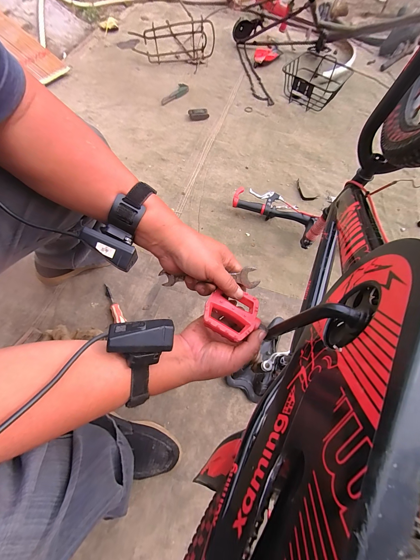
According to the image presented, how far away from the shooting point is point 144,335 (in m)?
0.255

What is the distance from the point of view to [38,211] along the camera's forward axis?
1.065ft

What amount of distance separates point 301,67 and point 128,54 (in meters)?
0.867

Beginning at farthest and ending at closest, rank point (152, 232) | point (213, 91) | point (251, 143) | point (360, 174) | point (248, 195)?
point (213, 91), point (251, 143), point (248, 195), point (360, 174), point (152, 232)

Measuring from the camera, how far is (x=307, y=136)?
3.309 ft

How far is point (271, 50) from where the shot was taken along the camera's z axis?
121.6 cm

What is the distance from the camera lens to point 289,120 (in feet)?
3.446

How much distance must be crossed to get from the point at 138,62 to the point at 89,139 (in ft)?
4.385

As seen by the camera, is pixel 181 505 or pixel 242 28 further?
pixel 242 28

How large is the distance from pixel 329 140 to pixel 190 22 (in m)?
0.872

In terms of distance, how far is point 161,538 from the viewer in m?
0.500

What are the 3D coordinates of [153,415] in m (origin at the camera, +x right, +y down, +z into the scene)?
(-0.143, 0.340, 0.591)

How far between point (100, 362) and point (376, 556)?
24.5cm

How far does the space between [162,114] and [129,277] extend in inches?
31.81

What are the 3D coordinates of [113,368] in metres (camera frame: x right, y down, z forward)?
(-0.105, 0.096, 0.255)

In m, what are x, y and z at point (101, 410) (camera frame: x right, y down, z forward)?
(-0.114, 0.137, 0.245)

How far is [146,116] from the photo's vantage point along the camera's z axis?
1.043m

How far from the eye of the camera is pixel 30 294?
0.682 metres

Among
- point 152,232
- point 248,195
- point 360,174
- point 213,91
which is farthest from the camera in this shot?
point 213,91

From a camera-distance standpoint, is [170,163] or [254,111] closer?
[170,163]

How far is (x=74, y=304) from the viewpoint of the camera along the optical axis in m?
0.686

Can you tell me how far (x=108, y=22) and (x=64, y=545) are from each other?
2.044m

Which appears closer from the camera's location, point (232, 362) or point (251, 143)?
point (232, 362)
